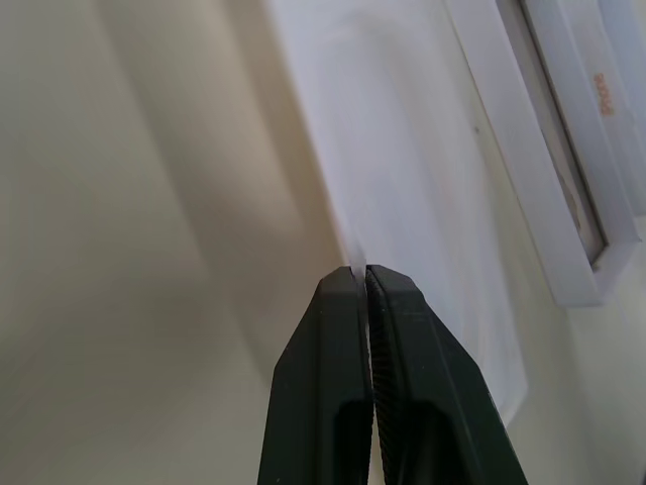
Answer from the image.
From where the picture was taken, the spot at [491, 405] is about 60 mm away.
The camera sees the spot at [233, 167] at a depth of 110 mm.
Weighing the spot at [515, 341] against the spot at [574, 127] for camera distance, the nearer is the spot at [515, 341].
The 3D distance between the spot at [331, 303] and the spot at [574, 127] comes to 266 mm.
From where the picture was taken, the spot at [331, 303] is about 76 mm away.
Looking through the camera, the spot at [553, 202] is about 217 mm away.
